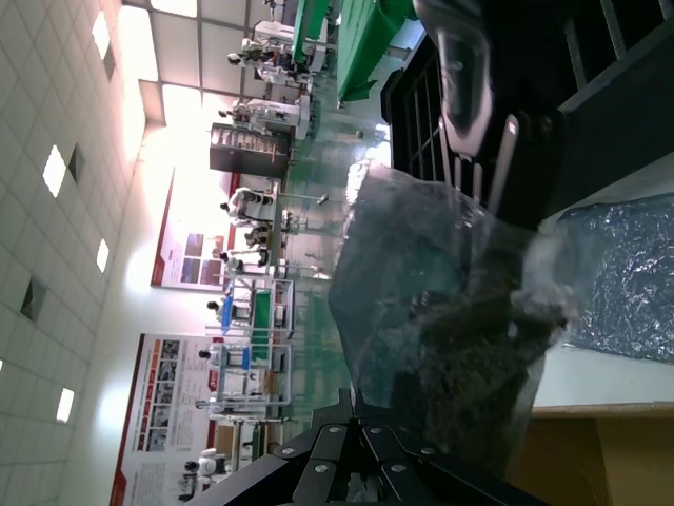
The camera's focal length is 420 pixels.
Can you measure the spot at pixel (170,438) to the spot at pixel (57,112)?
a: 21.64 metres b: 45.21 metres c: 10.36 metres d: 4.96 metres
d
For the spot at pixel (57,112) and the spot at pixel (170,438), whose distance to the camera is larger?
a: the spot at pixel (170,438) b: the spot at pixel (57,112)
a
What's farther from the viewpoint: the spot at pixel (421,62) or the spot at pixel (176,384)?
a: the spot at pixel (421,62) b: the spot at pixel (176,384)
b
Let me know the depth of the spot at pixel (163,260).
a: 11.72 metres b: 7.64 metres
b
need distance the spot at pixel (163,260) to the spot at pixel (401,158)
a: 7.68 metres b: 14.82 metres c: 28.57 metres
a
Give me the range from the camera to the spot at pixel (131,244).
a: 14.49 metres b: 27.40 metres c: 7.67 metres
c
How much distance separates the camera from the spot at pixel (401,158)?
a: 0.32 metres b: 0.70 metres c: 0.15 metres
b
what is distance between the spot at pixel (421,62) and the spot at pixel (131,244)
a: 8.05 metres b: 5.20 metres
a
